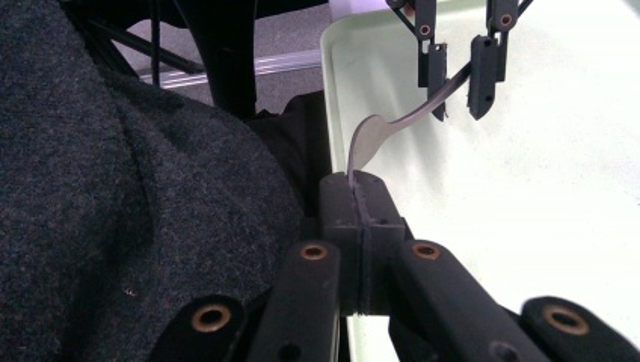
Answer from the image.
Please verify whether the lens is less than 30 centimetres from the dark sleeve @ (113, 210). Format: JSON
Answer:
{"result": true}
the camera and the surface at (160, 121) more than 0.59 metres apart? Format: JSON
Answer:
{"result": false}
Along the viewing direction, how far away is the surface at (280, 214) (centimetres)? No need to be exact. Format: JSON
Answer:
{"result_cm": 24}
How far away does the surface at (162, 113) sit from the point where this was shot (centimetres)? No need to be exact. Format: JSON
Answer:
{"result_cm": 26}
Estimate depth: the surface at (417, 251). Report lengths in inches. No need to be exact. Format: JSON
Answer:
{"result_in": 3}
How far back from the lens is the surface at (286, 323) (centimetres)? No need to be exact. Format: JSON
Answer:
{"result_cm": 5}
